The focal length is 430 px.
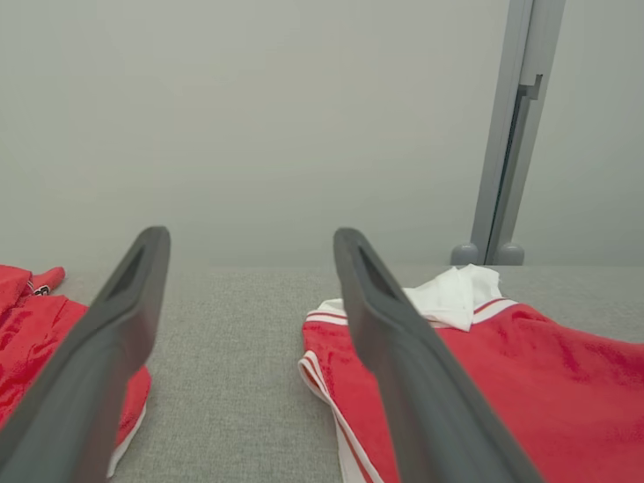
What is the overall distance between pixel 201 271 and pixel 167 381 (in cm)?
15.1

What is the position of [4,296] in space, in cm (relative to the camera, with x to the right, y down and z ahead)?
(-24.6, 4.4, 30.5)

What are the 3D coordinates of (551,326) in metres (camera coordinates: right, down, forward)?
(0.150, 0.056, 0.308)

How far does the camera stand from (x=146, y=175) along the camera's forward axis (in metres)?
0.656

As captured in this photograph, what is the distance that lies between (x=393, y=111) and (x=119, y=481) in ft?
1.811

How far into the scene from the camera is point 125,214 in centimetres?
68.6

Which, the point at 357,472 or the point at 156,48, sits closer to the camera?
the point at 357,472

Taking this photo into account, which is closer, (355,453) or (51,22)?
(355,453)

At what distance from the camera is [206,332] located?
0.323 meters

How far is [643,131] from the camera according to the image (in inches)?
25.56

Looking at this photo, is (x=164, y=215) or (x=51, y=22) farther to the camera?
(x=164, y=215)

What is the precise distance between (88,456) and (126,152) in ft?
2.168

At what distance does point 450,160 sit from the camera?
66.1 cm

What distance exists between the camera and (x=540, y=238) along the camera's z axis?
0.727 meters

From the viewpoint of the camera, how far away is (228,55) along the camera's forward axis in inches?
22.73

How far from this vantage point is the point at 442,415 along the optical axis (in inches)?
2.64

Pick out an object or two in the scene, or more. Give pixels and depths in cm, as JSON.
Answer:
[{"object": "garment", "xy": [626, 426], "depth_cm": 25.3}]

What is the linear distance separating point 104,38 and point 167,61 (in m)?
0.096
